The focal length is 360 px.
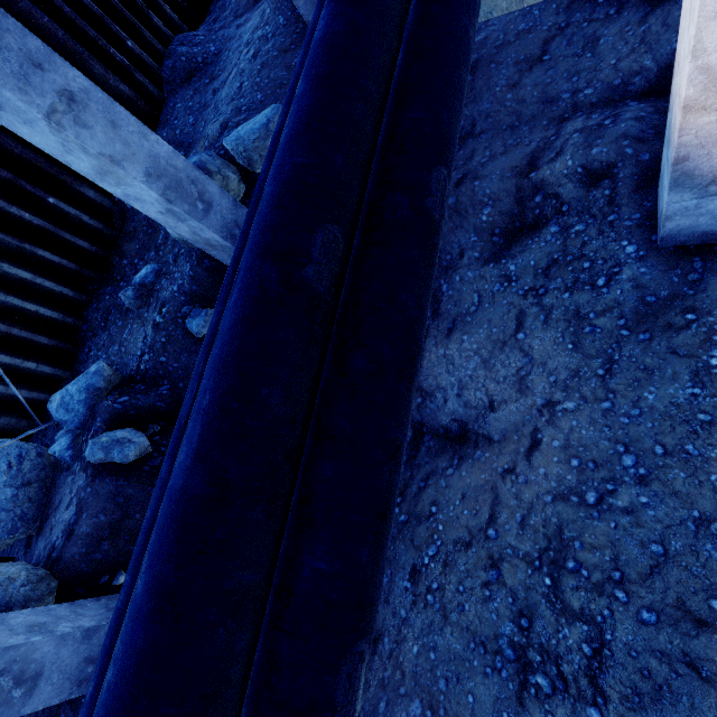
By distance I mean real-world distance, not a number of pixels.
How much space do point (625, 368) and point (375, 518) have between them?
7.84 feet

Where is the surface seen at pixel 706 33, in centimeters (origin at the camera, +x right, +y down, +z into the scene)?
(167, -156, 172)

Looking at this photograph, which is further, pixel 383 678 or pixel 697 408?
pixel 383 678

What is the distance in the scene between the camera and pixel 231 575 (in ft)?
5.74

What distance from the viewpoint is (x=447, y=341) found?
4398 millimetres

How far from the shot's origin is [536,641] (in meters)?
2.43

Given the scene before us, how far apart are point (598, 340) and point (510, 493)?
157cm

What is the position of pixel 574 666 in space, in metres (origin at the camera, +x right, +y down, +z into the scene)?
(1.33, 1.89, 2.21)

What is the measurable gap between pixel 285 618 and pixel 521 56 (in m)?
6.70

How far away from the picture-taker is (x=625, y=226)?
340 centimetres

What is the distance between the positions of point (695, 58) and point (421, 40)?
210 centimetres

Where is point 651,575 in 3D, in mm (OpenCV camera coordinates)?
(1729, 1279, 2115)

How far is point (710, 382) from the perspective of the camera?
2.50 meters

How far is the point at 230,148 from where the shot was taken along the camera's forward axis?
19.1ft

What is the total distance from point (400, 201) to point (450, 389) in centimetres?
231

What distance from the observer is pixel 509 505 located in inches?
121

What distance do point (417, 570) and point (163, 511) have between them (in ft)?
7.73

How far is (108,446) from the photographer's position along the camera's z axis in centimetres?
466

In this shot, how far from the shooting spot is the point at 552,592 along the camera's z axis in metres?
2.44

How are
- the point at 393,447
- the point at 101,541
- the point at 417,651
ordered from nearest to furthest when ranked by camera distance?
the point at 393,447 → the point at 417,651 → the point at 101,541

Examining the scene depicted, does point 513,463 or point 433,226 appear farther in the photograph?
point 513,463

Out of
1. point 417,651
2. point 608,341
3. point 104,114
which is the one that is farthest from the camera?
point 104,114

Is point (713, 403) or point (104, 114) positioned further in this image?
point (104, 114)
